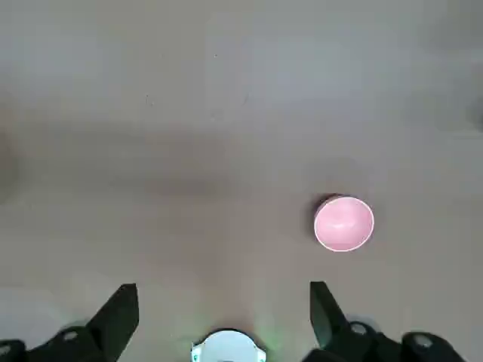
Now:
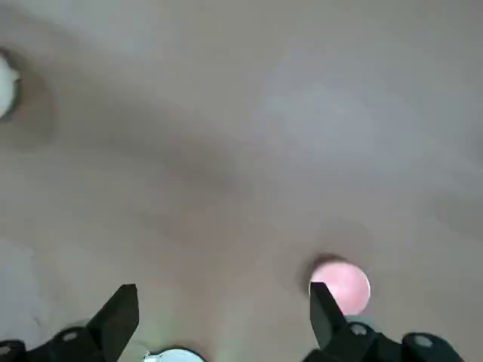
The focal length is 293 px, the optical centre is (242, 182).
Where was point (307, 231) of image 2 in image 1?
[295, 181]
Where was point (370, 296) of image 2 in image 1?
[374, 222]
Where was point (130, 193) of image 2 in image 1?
[118, 205]
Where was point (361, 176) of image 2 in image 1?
[326, 109]
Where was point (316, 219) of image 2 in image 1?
[299, 165]
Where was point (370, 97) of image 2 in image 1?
[308, 28]
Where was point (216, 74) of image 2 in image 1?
[153, 61]
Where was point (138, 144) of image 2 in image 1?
[107, 156]
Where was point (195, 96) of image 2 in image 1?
[141, 91]
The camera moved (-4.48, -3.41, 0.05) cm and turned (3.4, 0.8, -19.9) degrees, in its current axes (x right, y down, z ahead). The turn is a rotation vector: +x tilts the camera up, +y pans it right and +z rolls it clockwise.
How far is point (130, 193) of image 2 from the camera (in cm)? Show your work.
Same point in image 1: (118, 205)
Lens distortion: small
Corrected for the turn = (118, 205) rotated by (-3.4, -0.8, 19.9) degrees = (110, 178)
Shift in x = 110 - 130 = -20 px
Pixels from centre = 110 - 242 = -132 px
Depth = (focal length · move right - pixels from centre · move ahead) / shift = (293 · (-4.48) - (-132) · 0.05) / (-20) = (-1312.64 - (-6.6)) / (-20) = -1306.04 / (-20) = 65.3 cm
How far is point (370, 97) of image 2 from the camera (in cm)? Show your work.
Same point in image 1: (308, 28)
Lens distortion: small
Corrected for the turn = (308, 28) rotated by (-3.4, -0.8, 19.9) degrees = (346, 79)
Shift in x = 346 - 370 = -24 px
Pixels from centre = 346 - 242 = 104 px
Depth = (focal length · move right - pixels from centre · move ahead) / shift = (293 · (-4.48) - 104 · 0.05) / (-24) = (-1312.64 - 5.2) / (-24) = -1317.84 / (-24) = 54.9 cm
